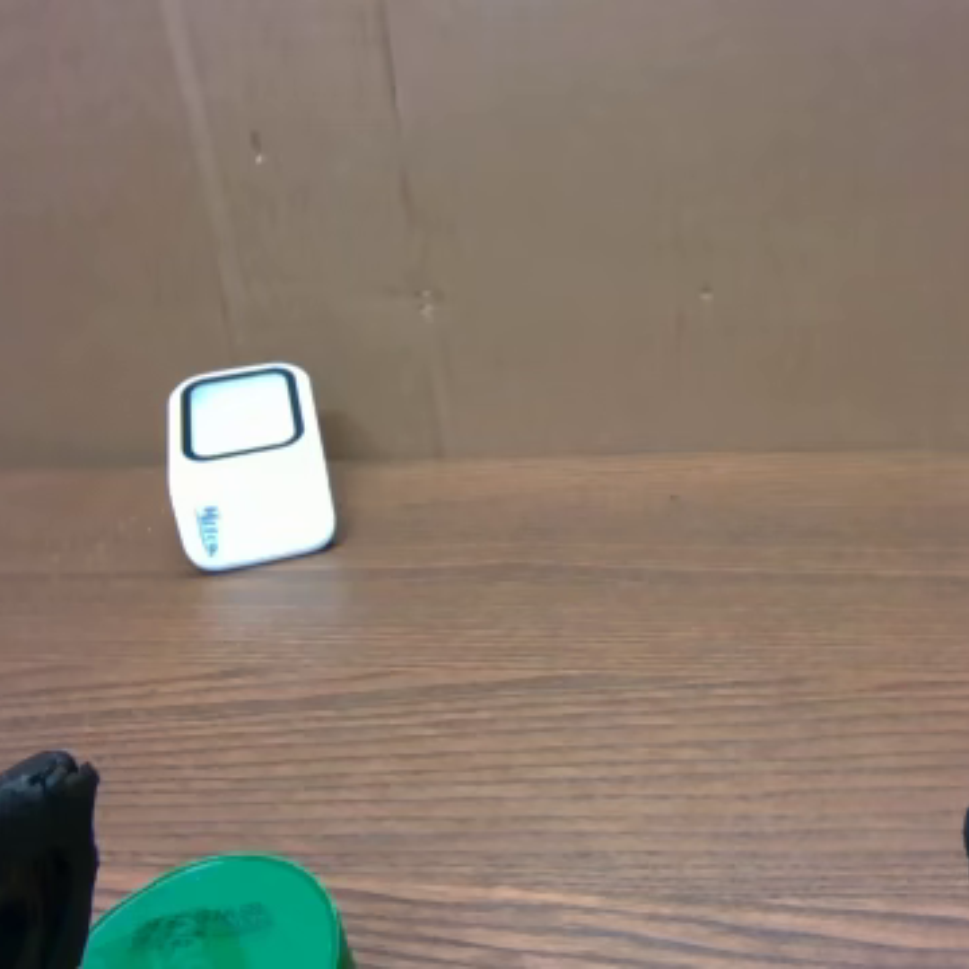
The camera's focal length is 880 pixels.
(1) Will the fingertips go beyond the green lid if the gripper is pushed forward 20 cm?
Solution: Yes.
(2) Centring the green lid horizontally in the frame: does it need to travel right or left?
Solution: Right.
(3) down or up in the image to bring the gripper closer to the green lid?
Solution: Down.
